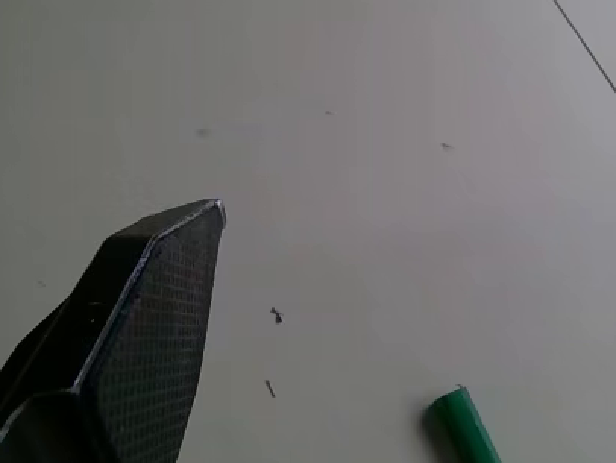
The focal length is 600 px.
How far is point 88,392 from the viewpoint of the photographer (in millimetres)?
61

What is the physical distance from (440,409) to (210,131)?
4.97 inches

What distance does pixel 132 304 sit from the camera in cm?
6.8

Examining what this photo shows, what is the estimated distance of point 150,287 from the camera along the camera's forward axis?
7.2 cm

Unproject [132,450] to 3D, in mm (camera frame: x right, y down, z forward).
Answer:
(-19, 24, 69)

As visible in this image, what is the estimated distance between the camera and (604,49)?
29.0 cm

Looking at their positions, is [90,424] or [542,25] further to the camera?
[542,25]

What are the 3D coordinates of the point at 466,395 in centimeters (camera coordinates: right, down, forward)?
(4.9, 5.1, 18.6)

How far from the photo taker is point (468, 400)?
18.6cm

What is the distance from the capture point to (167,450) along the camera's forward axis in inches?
3.12

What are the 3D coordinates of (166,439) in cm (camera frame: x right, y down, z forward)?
(-1.8, 2.6, 7.9)

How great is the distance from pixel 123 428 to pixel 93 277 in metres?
0.017

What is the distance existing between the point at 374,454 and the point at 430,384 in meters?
0.029

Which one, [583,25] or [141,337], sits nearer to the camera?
[141,337]

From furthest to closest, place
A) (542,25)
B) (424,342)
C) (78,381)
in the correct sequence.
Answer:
(542,25)
(424,342)
(78,381)

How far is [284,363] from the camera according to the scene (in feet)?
0.610

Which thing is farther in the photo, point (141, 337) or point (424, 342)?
point (424, 342)

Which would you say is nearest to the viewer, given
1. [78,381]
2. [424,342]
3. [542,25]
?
[78,381]

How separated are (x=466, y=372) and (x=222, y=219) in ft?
0.396

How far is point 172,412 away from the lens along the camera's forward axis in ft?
0.266

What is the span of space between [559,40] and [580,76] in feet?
0.080

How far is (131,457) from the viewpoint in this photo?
69 millimetres
